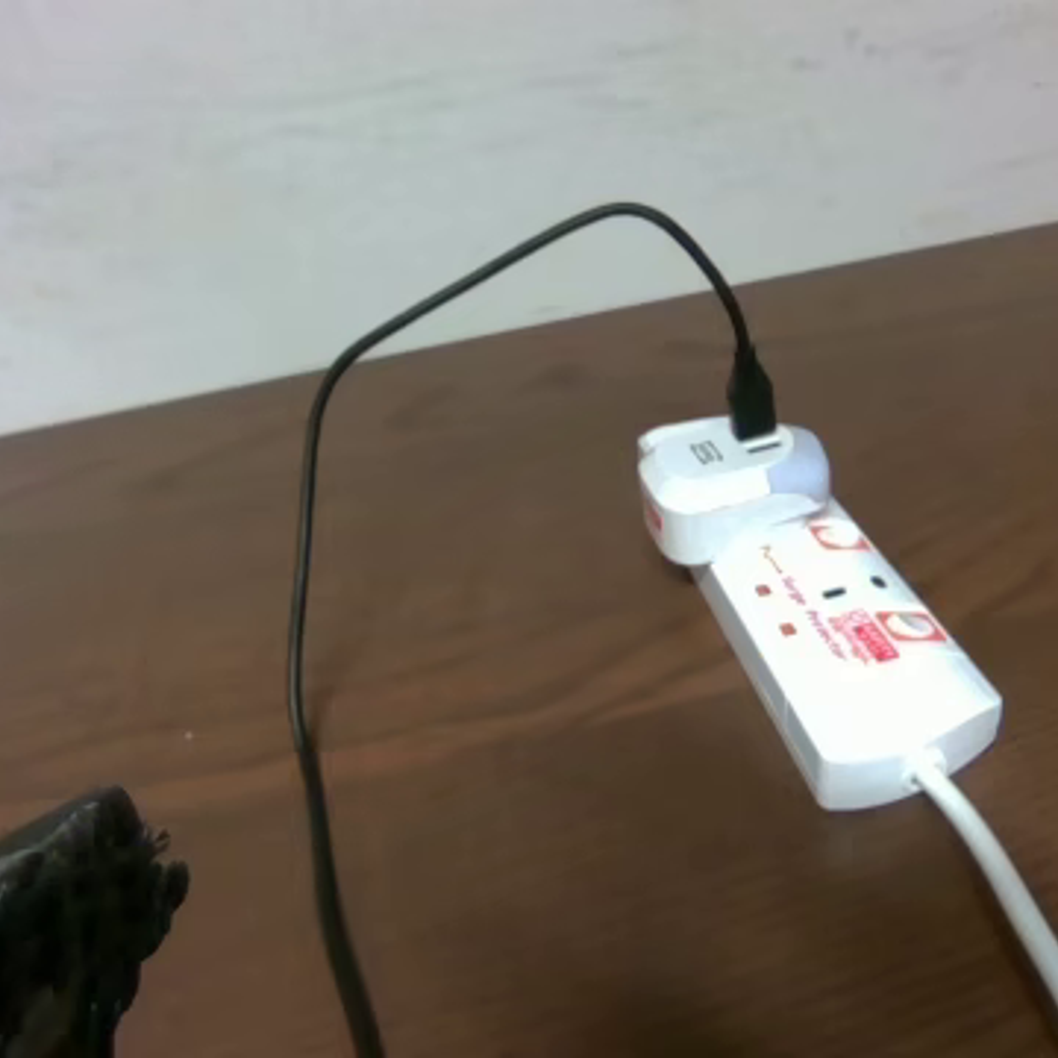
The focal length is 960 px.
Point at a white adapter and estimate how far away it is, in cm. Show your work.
Location: (724, 486)
Opposite edges: (646, 503), (827, 466)
Apparent size = √((827 - 646)² + (503 - 466)²) = 185 px
True size ≈ 6.9 cm
Distance = focal length × true size / apparent size = 960 × 6.9 / 185 = 35.8 cm
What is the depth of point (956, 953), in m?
0.251
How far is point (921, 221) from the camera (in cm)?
65.4
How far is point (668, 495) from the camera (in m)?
0.348
